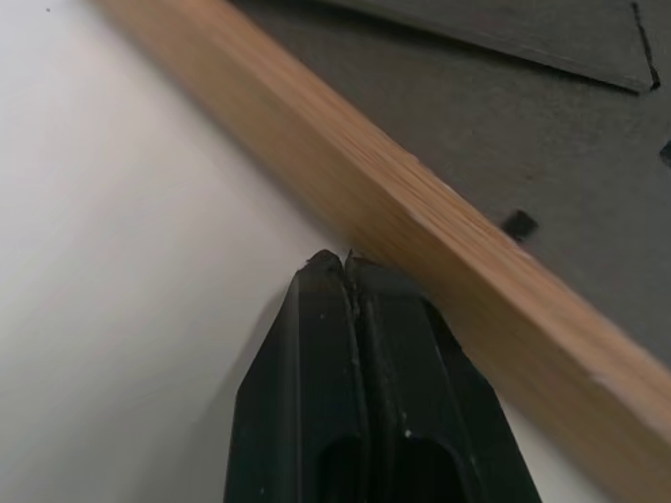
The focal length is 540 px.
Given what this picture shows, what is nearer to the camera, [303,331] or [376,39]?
[303,331]

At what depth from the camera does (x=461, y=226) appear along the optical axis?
0.083 metres

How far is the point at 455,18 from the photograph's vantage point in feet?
0.359

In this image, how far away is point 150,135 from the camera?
4.37 inches

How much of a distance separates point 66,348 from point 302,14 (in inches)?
3.01

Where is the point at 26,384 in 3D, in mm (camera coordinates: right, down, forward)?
(-51, 22, 85)

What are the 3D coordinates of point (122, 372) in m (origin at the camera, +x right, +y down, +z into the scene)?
(-0.036, 0.020, 0.089)

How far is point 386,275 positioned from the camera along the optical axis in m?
0.084

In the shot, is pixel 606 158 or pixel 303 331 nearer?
pixel 303 331

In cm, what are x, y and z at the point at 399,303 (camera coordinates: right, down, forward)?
(0.9, 0.7, 7.7)

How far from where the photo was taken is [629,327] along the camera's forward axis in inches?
3.53

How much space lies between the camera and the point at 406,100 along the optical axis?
3.98 inches

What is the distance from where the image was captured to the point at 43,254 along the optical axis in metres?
0.095

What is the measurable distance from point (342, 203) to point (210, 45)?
1.46 inches

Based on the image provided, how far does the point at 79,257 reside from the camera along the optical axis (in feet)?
0.315

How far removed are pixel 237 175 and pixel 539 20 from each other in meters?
0.076

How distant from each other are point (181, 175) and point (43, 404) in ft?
0.164

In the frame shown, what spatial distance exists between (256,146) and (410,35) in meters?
0.039

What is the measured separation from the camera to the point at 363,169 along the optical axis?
85 millimetres

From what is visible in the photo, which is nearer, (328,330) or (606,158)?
(328,330)
